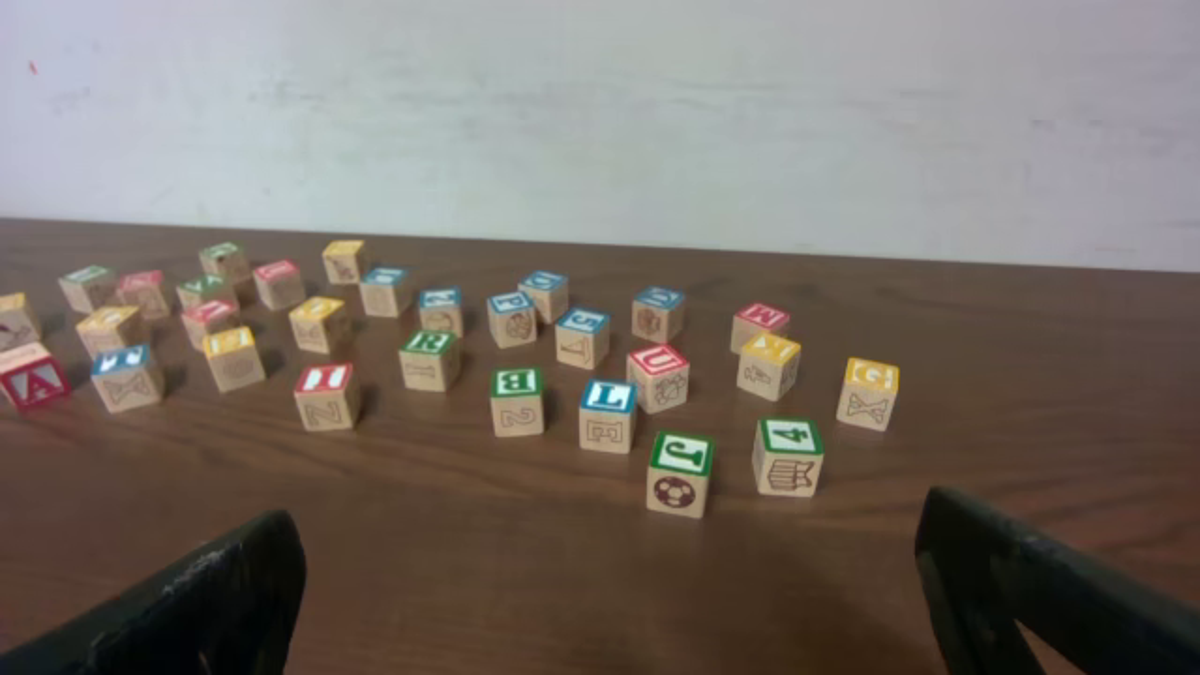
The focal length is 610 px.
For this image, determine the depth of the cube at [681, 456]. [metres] It's about 0.313 m away.
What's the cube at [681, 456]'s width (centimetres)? Probably around 3.0 cm.
